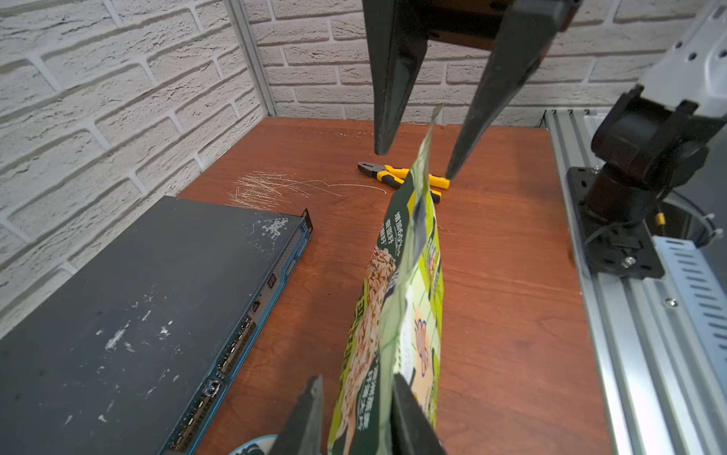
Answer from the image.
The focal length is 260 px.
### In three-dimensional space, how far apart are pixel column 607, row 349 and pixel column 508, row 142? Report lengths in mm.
392 mm

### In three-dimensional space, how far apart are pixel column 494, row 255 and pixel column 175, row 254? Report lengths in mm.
446 mm

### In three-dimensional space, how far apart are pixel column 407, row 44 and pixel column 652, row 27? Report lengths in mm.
619 mm

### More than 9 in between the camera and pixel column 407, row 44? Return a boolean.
false

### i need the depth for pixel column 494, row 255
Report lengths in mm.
368 mm

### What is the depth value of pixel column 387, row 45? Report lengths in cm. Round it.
14 cm

